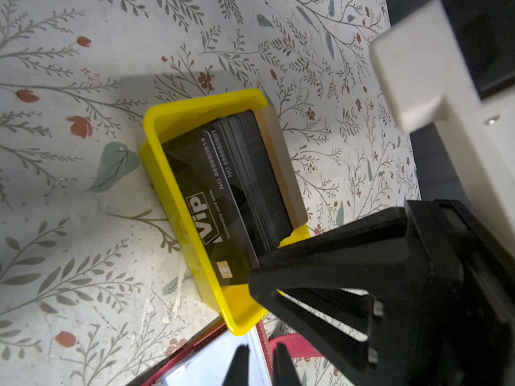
1. Would the gripper have to move left or right to meet the yellow tray near (170, 119)? Tell me briefly.
Left!
2. What's the along-axis gap between the gripper tips and the yellow tray near (170, 119)? Tell me briefly.
The yellow tray near (170, 119) is 8.8 centimeters ahead.
